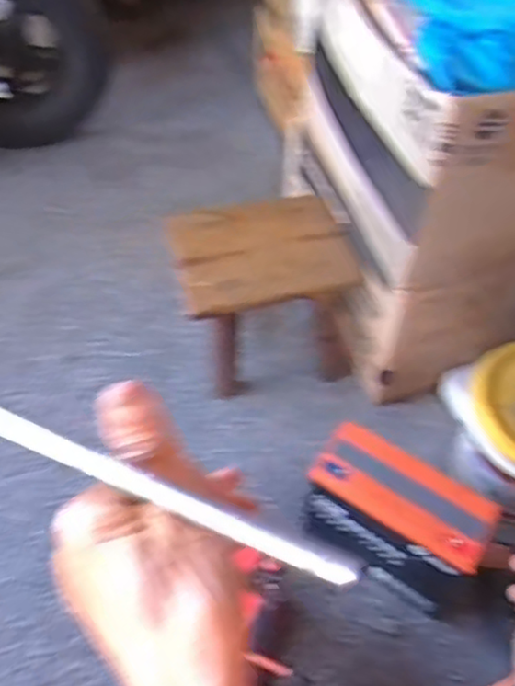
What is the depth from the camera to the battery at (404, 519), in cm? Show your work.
Edges: (317, 455), (497, 565)
Physical size across the line of sight ≈ 23.3 cm
Size in the image = √((497 − 317)² + (565 − 455)²) = 211 px
Focal length ≈ 660 px
Depth = focal length × physical size / size in the image = 660 × 23.3 / 211 = 72.9 cm
